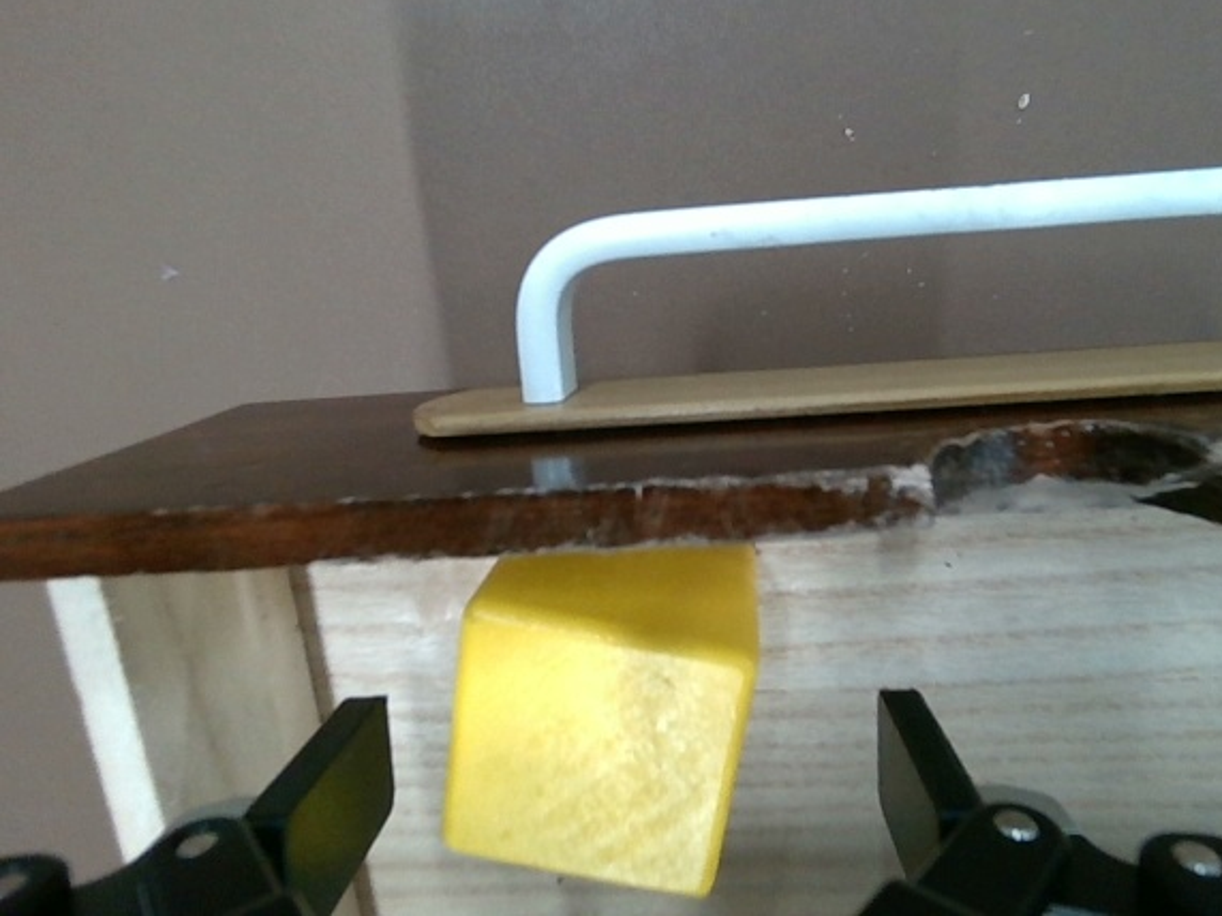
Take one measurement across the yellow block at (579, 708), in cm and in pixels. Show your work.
Real size ≈ 4.8 cm
Endpoints: (455, 697), (745, 724)
Size in pixels = √((745 − 455)² + (724 − 697)²) = 291 px
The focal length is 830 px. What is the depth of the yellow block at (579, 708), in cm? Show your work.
Depth = focal length × real size ÷ size in pixels = 830 × 4.8 ÷ 291 = 13.7 cm
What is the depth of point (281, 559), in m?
0.11
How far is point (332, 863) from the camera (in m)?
0.12
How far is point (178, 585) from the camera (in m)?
0.15
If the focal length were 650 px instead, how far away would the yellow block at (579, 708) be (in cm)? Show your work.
Depth = focal length × real size ÷ size in pixels = 650 × 4.8 ÷ 291 = 10.7 cm
